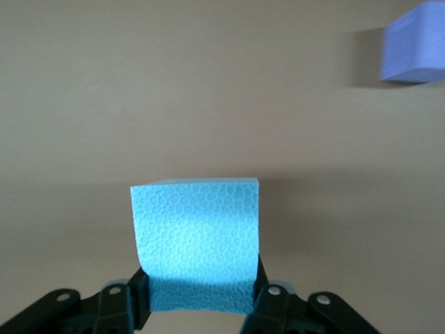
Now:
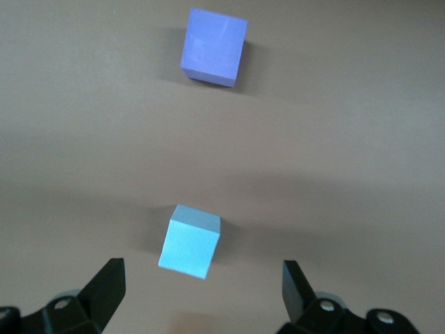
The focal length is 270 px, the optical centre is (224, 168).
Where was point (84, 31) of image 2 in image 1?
[269, 50]
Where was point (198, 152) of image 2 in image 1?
[398, 157]
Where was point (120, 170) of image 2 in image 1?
[318, 191]
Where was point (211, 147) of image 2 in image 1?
[411, 150]
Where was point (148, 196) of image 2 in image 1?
[348, 214]
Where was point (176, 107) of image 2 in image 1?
[372, 114]
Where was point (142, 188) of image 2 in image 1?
[342, 207]
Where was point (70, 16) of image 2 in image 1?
[254, 37]
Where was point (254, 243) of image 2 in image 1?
out of view
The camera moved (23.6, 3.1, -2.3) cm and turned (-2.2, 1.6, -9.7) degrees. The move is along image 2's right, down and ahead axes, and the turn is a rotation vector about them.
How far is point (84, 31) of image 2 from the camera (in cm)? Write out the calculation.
Same point in image 1: (269, 50)
Lens distortion: small
With the camera's turn undone = (269, 50) rotated by (2.2, -1.6, 9.7) degrees = (282, 47)
Parallax in x = 282 − 84 = 198 px
Pixels from centre = 282 − 224 = 58 px
Depth = (focal length × move right − pixels from centre × move ahead) / parallax = (270 × 23.6 − 58 × (-2.3)) / 198 = (6372 − (-133.4)) / 198 = 6505.4 / 198 = 32.9 cm
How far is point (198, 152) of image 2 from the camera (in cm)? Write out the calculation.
Same point in image 1: (398, 157)
Lens distortion: small
With the camera's turn undone = (398, 157) rotated by (2.2, -1.6, 9.7) degrees = (388, 175)
Parallax in x = 388 − 198 = 190 px
Pixels from centre = 388 − 224 = 164 px
Depth = (focal length × move right − pixels from centre × move ahead) / parallax = (270 × 23.6 − 164 × (-2.3)) / 190 = (6372 − (-377.2)) / 190 = 6749.2 / 190 = 35.5 cm
